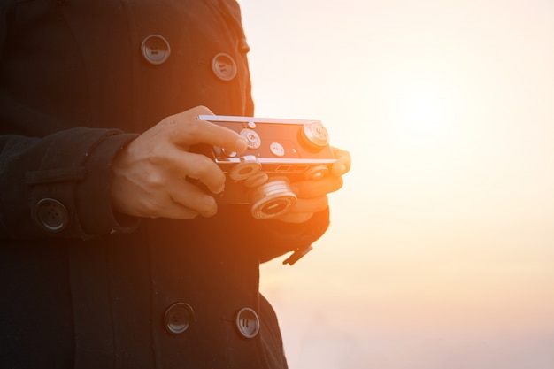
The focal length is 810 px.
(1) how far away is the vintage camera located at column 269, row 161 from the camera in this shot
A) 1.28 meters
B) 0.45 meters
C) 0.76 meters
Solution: C)
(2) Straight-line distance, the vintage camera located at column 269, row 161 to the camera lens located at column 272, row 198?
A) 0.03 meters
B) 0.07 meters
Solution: A)
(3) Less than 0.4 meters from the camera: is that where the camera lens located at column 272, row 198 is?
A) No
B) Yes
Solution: A)
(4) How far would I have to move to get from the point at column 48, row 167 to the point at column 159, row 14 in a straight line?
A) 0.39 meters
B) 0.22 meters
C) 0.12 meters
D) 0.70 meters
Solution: B)
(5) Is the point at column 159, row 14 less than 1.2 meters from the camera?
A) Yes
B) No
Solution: A)
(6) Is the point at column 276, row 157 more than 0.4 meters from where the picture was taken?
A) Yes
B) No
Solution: A)
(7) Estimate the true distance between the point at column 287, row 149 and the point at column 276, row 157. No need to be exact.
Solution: 0.02 meters
